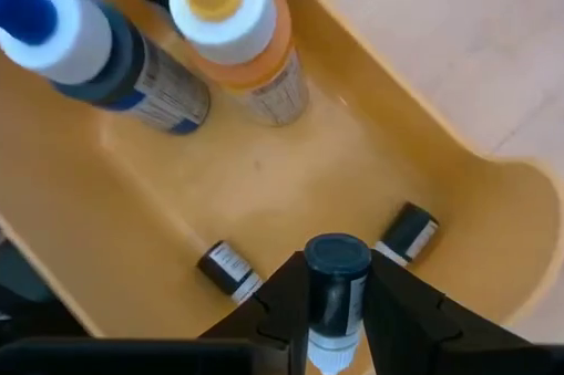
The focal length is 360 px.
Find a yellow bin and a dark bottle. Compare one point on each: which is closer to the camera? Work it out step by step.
Yellow bin: at (486, 221), depth ≈ 14.2 cm
Dark bottle: at (333, 290), depth ≈ 8.7 cm
Depths: 8.7 < 14.2
Closer to the camera: dark bottle
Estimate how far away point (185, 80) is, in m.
0.160
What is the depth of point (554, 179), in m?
0.104
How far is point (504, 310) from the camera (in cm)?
11.0
